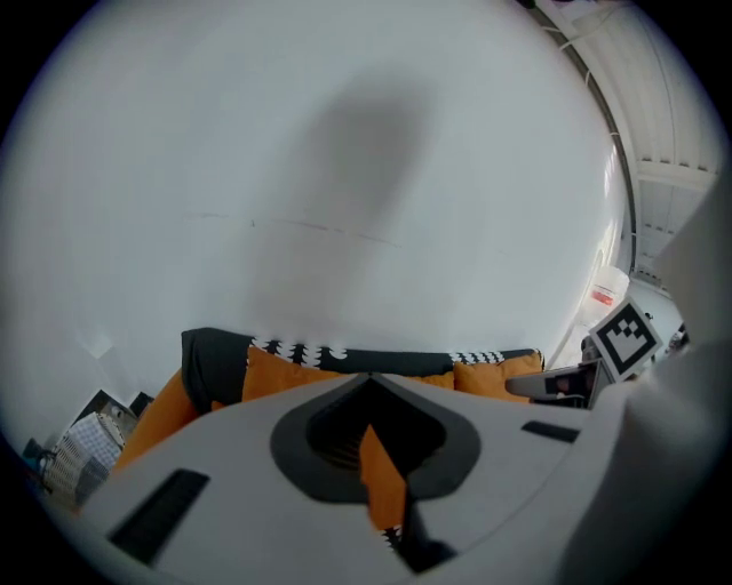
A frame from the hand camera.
real distance point (x=459, y=355) to point (x=255, y=327) - 593 mm
further back: point (x=358, y=191) or point (x=459, y=355) - Point (x=459, y=355)
real distance point (x=483, y=383) to point (x=422, y=329) - 231 mm
depth margin point (x=500, y=351) over point (x=483, y=383) - 192 mm
lens-to-point (x=255, y=327) distance - 365 mm
point (x=422, y=329) depth - 451 mm
